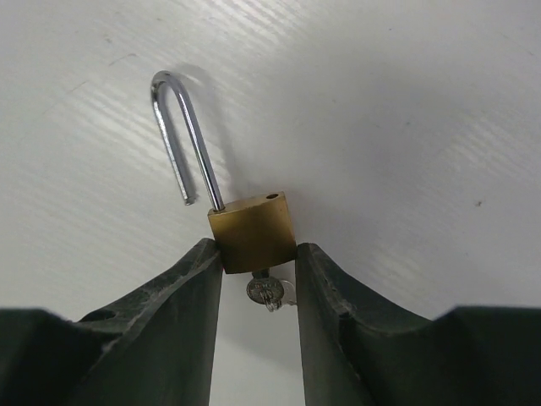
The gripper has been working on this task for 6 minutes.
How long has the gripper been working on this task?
6 minutes
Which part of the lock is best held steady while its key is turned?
Its solid body
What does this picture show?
Two dark gripper fingers are at a small brass padlock with an open silver shackle and a key in it, over a white surface.
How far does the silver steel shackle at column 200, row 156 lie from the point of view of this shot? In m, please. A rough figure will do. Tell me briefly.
0.15 metres or so.
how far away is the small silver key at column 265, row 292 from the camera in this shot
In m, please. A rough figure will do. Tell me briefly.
Roughly 0.16 metres.
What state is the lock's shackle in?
Open
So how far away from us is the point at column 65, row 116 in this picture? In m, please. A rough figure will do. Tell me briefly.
About 0.15 metres.
